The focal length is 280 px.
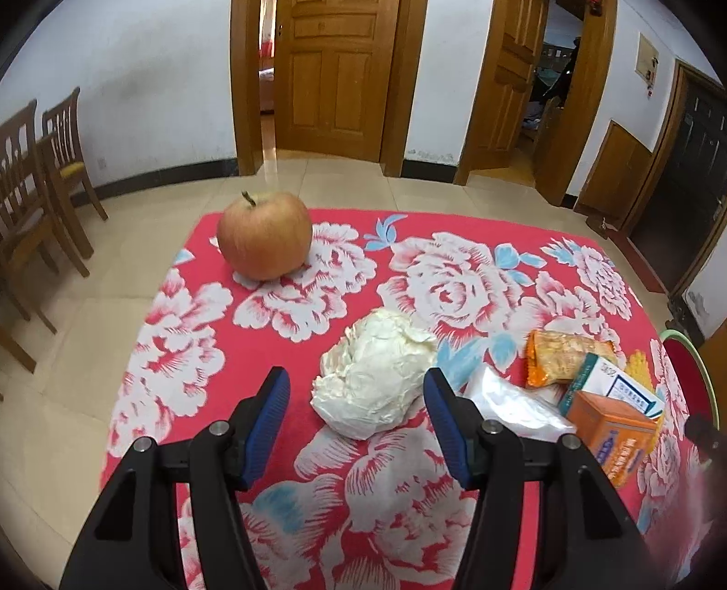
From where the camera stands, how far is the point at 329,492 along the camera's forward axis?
115 mm

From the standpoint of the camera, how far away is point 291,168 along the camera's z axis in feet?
5.230

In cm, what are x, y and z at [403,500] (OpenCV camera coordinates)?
(2.1, 10.4, 11.4)

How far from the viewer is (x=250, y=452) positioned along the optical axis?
68 mm

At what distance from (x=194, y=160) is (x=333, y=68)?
1.021 meters

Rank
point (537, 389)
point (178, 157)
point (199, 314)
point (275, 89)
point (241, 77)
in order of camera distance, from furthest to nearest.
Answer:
1. point (275, 89)
2. point (178, 157)
3. point (241, 77)
4. point (199, 314)
5. point (537, 389)

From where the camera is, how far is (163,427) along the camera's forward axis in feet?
0.399

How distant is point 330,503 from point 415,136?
1.677m

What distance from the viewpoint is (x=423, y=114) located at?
4.292ft

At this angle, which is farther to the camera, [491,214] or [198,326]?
[491,214]

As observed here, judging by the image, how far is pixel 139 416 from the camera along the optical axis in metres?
0.121

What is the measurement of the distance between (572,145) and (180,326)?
7.646ft

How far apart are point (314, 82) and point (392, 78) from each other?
51.8 cm

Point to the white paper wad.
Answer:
(375,380)

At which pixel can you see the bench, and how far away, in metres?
[409, 501], 0.113 metres

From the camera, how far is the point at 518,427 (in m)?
0.121

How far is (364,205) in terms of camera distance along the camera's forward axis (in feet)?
4.399

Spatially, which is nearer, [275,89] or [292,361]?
[292,361]

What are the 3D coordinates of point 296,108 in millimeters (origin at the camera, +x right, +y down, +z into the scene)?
(-446, -1256, 1562)
